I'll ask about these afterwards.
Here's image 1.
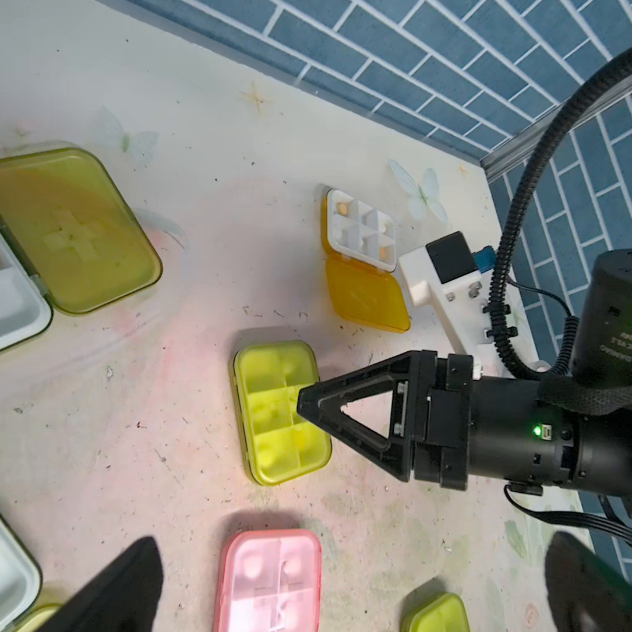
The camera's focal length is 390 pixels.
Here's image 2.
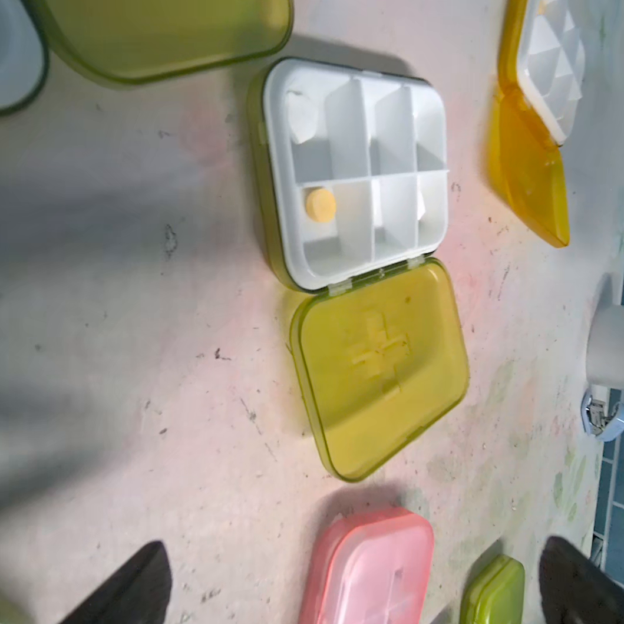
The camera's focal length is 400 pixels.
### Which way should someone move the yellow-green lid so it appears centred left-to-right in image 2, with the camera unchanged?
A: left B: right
B

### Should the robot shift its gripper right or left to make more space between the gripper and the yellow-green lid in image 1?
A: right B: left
A

